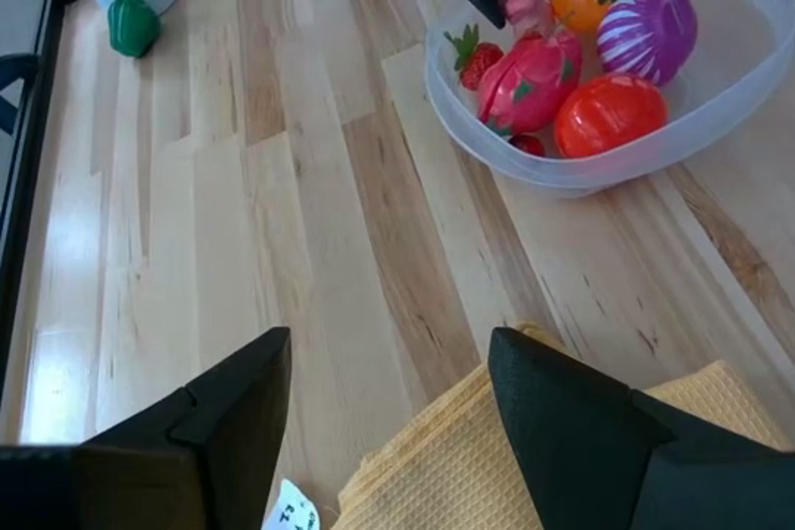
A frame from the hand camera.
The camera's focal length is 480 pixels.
For a straight-on approach to the produce at pixel 613,111, shift the end effector 128 mm right and 49 mm up.
Right now, the small white tag is 202 mm from the gripper tips.
The gap between the jaw tips and the yellow cloth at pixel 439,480 is about 132 mm.
Looking down the gripper's axis, the fingertips are behind the produce at pixel 613,111 by 174 mm.
